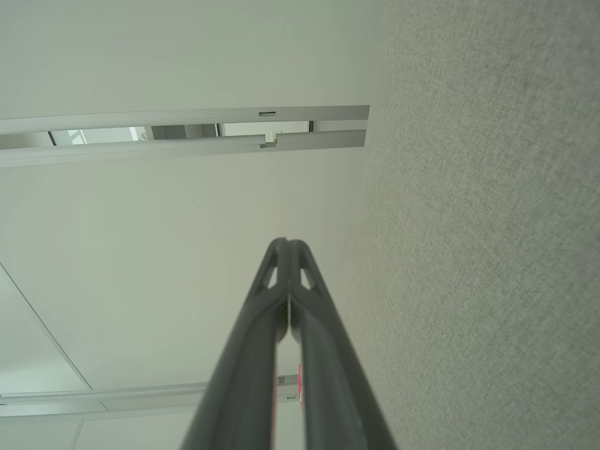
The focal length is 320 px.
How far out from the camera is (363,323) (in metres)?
0.42

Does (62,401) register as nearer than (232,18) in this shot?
No

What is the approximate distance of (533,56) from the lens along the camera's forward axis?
0.504 feet

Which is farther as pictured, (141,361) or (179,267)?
(141,361)

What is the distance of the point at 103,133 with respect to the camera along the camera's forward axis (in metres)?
0.69

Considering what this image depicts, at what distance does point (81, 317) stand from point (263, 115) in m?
0.88

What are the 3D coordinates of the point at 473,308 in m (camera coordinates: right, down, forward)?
(0.108, 0.052, 0.204)

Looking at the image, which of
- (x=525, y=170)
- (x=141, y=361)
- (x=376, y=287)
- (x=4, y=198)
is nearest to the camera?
(x=525, y=170)

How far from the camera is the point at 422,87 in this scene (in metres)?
0.26

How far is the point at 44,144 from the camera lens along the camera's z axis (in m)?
0.68

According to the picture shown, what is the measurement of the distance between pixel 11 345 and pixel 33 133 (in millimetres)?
806

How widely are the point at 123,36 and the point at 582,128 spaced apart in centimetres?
70.0

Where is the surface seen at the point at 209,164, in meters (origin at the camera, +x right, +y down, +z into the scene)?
(-0.213, -0.142, 0.737)

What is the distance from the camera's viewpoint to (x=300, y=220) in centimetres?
85.3

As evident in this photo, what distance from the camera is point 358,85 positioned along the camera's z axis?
66.7 centimetres

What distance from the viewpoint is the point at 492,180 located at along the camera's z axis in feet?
0.60

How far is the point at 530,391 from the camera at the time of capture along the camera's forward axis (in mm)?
167

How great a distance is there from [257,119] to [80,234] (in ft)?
1.86

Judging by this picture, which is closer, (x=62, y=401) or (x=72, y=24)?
(x=72, y=24)

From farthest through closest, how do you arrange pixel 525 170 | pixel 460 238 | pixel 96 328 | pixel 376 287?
pixel 96 328, pixel 376 287, pixel 460 238, pixel 525 170

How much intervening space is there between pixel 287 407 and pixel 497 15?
129.7 centimetres

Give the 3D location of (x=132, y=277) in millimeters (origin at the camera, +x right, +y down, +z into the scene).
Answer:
(-496, 156, 906)

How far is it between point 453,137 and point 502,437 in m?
0.18
